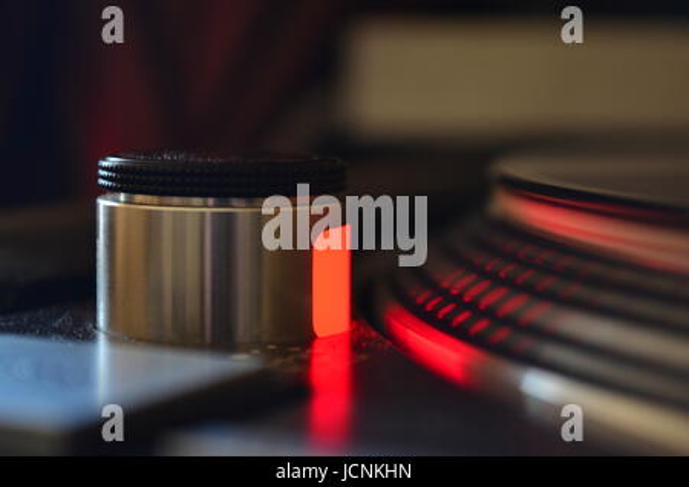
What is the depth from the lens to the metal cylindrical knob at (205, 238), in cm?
21.9
